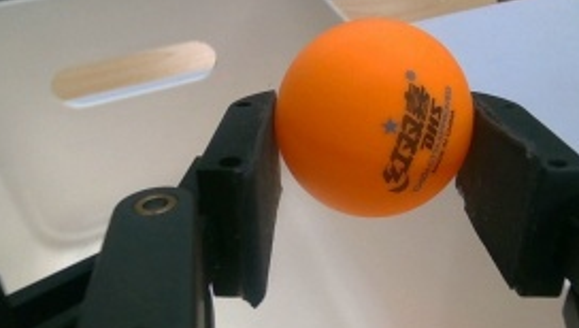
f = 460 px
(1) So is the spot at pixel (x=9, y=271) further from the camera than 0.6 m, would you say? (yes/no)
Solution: No.
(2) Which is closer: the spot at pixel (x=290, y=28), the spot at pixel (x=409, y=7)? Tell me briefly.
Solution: the spot at pixel (x=290, y=28)
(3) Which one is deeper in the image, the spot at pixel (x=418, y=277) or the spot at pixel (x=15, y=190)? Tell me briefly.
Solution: The spot at pixel (x=15, y=190) sits farther back.
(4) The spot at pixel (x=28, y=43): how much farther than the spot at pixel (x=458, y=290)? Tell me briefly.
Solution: Depth difference is 0.04 m.
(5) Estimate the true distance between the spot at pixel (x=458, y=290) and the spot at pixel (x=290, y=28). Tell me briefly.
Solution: I'd say 0.15 m.
